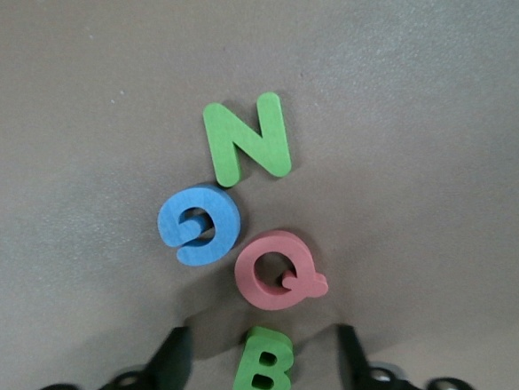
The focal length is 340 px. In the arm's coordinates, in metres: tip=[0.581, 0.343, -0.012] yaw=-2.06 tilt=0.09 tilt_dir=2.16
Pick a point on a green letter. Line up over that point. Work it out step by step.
Green letter: at (227, 132)
Spot straight below the gripper: (263, 339)
Error right in the image ≈ -0.009 m
Error up in the image ≈ 0.095 m
Image right, in the arm's axes = (cos(yaw), sin(yaw)) = (cos(-2.06), sin(-2.06)) = (-0.470, -0.883)
Image up, in the arm's axes = (-sin(yaw), cos(yaw)) = (0.883, -0.470)
Move = error right · image right + error up · image up = -0.009 · (-0.470, -0.883) + 0.095 · (0.883, -0.470) = (0.088, -0.037) m
Target = tip + move = (0.581, 0.343) + (0.088, -0.037) = (0.669, 0.306) m
Distance to move = √(0.088² + (-0.037)²) = 0.095 m
Lined up before the move (within 0.02 m)? 0.095 ≥ 0.02, so no
